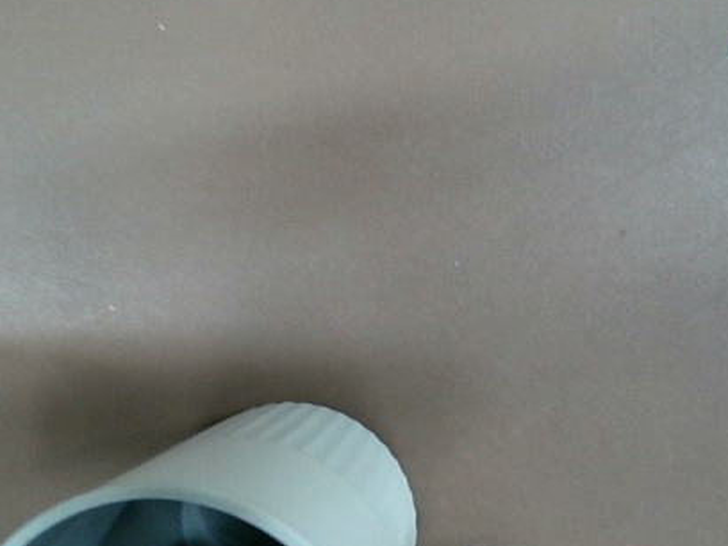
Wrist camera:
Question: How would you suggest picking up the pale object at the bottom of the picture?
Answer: Grip it gently around its outer sides, without squeezing hard enough to deform it.

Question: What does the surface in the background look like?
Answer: A plain brownish-grey surface

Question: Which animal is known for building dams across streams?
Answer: The beaver

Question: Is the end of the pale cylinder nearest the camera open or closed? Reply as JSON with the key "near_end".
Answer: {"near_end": "open"}

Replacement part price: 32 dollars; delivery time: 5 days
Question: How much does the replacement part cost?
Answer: 32 dollars

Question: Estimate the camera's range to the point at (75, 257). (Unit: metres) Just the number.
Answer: 0.220

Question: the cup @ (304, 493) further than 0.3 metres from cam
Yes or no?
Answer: No

